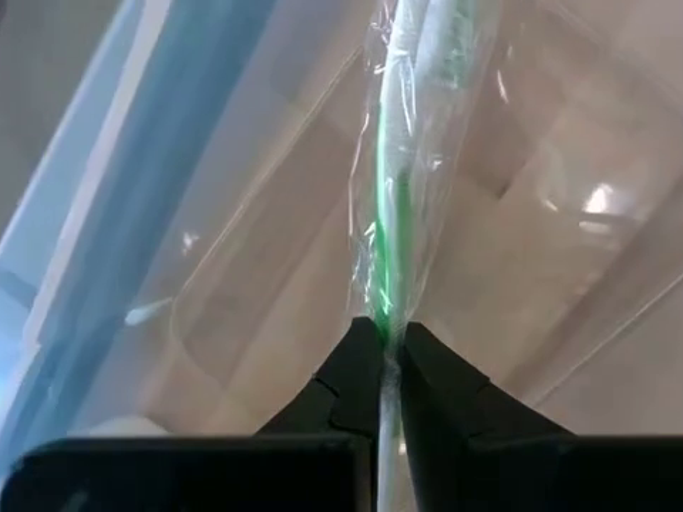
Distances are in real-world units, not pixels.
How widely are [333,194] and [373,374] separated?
85 mm

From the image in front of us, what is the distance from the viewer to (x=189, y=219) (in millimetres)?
167

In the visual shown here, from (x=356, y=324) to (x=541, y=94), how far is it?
0.288 ft

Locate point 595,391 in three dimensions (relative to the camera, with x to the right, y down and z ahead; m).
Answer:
(0.081, 0.044, 0.146)

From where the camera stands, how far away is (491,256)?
14.5 centimetres

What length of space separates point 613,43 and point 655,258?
62mm

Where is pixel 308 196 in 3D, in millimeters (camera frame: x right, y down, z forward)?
(-11, -20, 154)

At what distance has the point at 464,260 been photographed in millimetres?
148

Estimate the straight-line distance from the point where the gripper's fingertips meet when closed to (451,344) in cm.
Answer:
5.3

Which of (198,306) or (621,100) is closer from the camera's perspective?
(621,100)

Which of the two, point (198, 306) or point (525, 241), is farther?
point (198, 306)

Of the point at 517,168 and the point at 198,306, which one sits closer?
the point at 517,168

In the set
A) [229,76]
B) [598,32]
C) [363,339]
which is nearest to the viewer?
[363,339]

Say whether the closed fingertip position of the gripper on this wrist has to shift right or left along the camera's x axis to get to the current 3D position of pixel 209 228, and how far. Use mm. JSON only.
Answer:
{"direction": "left", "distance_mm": 58}

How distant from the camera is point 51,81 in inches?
44.97

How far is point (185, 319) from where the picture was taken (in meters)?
0.177

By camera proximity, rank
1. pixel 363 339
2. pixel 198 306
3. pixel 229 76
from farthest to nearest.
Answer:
1. pixel 198 306
2. pixel 229 76
3. pixel 363 339

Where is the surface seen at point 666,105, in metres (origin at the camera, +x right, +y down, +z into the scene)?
(0.090, -0.042, 0.126)

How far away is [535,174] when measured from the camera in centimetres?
13.8

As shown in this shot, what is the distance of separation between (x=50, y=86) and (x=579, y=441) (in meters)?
1.406

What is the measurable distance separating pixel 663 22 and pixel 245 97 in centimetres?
12.3

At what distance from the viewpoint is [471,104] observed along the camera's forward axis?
0.451 feet

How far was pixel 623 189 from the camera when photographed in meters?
0.133

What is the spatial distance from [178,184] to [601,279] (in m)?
0.141

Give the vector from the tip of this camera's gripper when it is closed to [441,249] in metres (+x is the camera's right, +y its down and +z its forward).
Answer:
(0.022, -0.022, 0.040)

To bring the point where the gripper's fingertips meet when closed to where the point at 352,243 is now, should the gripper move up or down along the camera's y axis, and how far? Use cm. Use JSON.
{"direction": "up", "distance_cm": 2.4}

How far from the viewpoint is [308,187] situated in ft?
0.503
